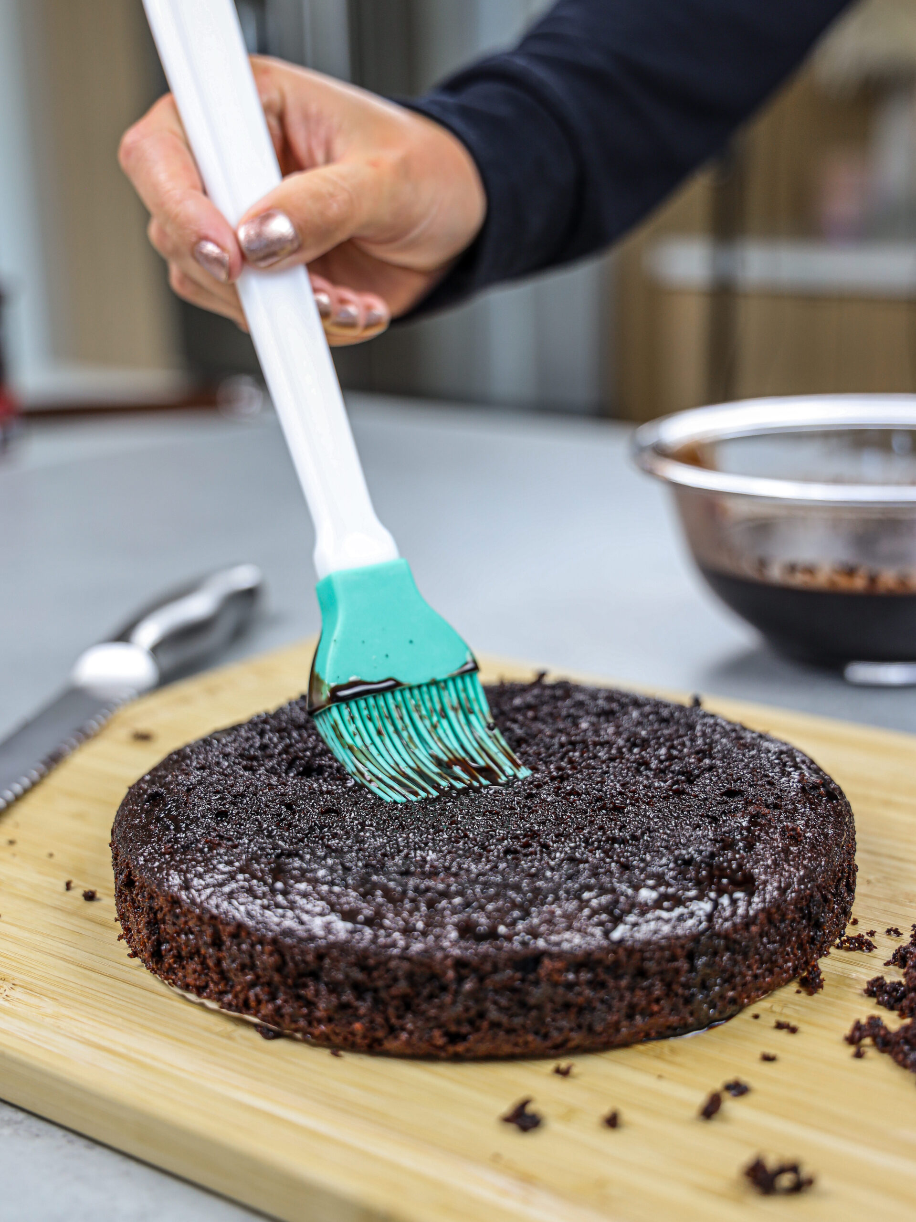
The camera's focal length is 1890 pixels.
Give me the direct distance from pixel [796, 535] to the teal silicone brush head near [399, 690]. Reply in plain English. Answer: I get 0.214 m.
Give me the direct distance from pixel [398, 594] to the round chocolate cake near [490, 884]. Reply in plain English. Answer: I get 0.086 m.
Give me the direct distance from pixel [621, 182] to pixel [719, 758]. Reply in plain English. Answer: I get 0.302 m.
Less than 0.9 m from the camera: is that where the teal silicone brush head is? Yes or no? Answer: Yes
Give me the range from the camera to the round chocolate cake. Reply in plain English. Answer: Roughly 0.443 m.
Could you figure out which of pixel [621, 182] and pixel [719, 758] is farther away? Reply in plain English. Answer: The farther one is pixel [621, 182].
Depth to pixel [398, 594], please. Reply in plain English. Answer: I'd say 0.490 m.
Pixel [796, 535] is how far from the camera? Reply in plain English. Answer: Roughly 0.651 m.
